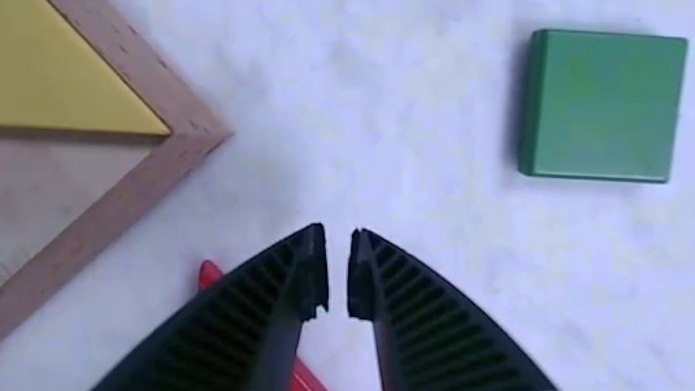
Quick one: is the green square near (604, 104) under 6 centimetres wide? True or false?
true
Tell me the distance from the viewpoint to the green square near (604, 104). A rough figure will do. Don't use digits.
fourteen centimetres
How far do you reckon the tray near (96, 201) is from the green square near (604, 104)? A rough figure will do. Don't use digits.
twelve centimetres
